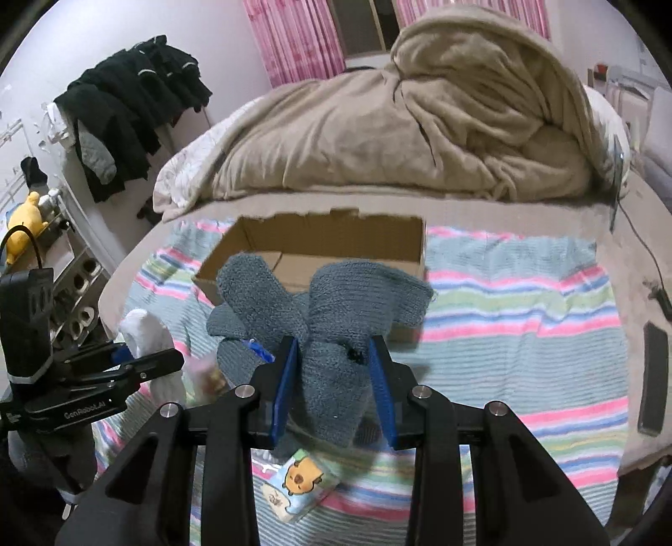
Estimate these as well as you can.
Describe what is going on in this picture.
Black robot grippers hold a grey cloth in front of an open cardboard box on a bed, with a bunched-up beige cover behind it and dark clothes hanging on the left.
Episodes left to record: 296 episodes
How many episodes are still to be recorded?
There are 296 episodes left to record.
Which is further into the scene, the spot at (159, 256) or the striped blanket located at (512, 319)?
the spot at (159, 256)
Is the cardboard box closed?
No, the cardboard box is open.
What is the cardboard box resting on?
A striped cloth on the bed
